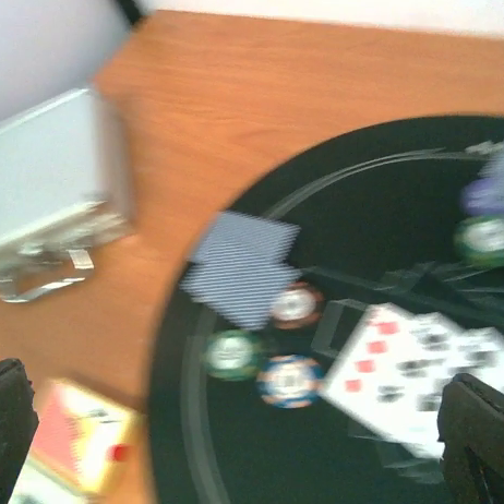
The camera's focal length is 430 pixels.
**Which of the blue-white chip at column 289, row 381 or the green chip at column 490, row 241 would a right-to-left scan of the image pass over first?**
The green chip.

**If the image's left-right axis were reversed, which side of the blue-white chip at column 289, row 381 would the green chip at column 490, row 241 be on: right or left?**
Left.

